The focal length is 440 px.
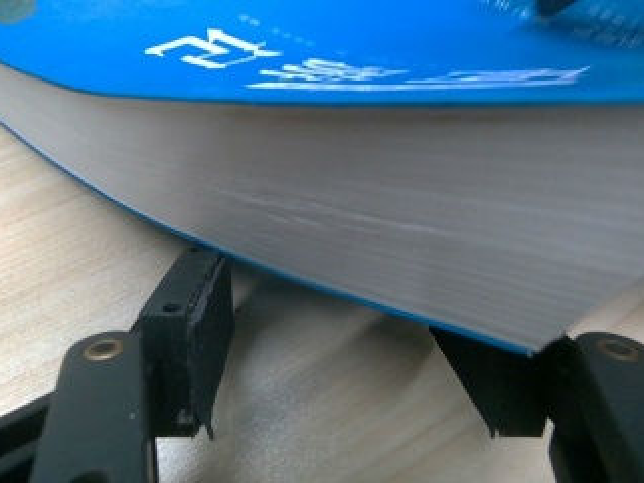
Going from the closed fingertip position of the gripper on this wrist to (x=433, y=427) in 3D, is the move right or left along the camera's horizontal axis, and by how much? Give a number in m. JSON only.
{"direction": "right", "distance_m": 0.024}

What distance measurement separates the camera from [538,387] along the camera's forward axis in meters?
0.07

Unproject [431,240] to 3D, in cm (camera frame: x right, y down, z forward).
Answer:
(1.5, 0.0, 6.2)

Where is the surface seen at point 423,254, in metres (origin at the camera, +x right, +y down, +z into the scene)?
(0.015, 0.002, 0.064)

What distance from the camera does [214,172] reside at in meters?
0.07

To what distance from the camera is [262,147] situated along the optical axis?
6.5 centimetres

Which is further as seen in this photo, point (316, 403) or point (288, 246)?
point (316, 403)

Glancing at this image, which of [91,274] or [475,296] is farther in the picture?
[91,274]

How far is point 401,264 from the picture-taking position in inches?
2.64

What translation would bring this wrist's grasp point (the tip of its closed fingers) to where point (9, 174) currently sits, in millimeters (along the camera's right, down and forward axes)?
(-98, -27, 13)

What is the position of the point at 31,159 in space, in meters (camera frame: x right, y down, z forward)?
(-0.091, -0.026, 0.130)

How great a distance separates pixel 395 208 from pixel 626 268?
0.03 meters

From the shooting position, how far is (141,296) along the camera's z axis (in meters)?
0.11

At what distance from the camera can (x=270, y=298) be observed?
115 millimetres

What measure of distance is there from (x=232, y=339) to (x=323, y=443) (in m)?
0.03

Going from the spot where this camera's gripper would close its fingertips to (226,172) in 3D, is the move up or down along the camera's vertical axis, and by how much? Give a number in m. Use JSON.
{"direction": "up", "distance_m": 0.018}

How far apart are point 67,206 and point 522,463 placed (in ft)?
0.45

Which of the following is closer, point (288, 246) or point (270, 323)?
point (288, 246)

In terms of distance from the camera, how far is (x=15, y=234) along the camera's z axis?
4.57 inches

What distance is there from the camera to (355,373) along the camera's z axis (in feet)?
0.35

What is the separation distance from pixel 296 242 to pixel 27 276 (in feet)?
0.27

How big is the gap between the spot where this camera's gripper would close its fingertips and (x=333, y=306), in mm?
11

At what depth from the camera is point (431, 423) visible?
0.10 m

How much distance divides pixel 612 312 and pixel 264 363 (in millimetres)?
96

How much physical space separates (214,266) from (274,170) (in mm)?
26
